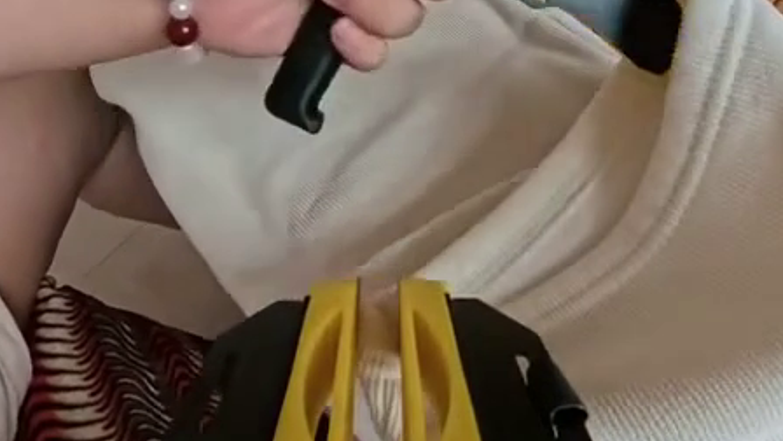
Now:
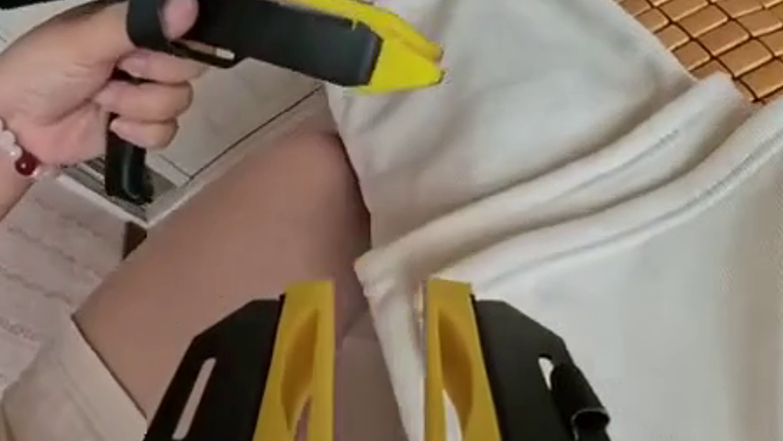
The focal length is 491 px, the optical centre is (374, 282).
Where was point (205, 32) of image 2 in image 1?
moved
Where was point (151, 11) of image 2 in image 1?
moved
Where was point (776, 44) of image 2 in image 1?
out of view
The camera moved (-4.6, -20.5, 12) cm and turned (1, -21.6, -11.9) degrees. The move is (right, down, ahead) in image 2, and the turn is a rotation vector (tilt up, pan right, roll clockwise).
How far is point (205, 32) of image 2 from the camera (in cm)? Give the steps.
Match in image 1: it moved, so can't triangulate
Estimated depth ~ 17.0 cm
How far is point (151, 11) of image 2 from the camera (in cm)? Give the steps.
Match in image 1: it moved, so can't triangulate
Estimated depth ~ 15.7 cm
